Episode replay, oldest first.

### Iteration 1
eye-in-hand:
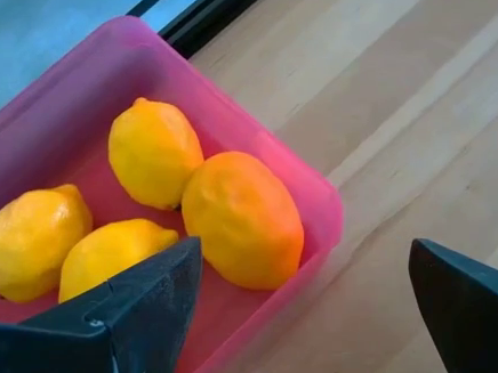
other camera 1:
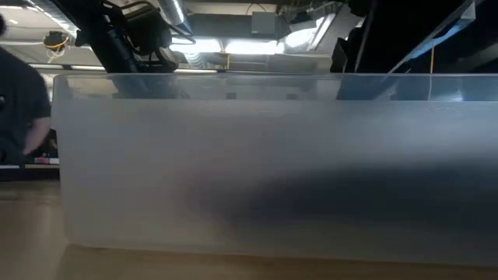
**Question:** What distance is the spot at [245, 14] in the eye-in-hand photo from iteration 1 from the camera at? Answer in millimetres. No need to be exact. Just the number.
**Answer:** 289


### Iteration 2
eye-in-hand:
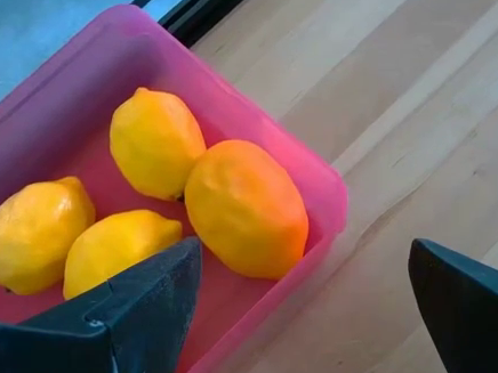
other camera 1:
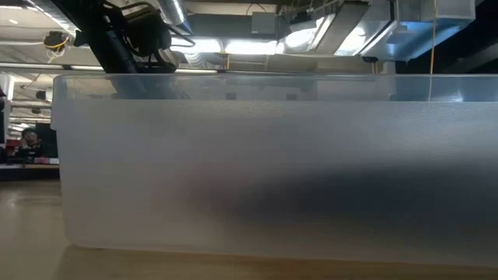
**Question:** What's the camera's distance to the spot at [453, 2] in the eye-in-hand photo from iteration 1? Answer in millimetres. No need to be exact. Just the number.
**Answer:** 245

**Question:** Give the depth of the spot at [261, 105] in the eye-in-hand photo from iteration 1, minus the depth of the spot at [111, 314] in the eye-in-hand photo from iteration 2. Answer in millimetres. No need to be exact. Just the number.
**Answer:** 190

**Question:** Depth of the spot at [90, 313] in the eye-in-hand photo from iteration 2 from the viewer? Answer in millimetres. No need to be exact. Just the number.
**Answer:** 65

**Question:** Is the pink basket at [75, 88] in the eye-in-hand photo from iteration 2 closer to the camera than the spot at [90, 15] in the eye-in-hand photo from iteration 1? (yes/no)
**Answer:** yes

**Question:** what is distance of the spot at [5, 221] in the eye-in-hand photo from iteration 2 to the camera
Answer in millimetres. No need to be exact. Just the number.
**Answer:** 200

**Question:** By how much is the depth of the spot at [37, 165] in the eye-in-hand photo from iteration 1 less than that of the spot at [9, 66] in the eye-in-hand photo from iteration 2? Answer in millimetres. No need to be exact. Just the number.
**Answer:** 1378

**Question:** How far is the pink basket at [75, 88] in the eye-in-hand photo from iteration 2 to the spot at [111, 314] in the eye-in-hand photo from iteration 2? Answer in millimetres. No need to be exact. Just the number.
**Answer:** 205

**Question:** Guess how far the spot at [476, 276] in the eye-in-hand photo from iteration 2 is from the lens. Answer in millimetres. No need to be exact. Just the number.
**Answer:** 76

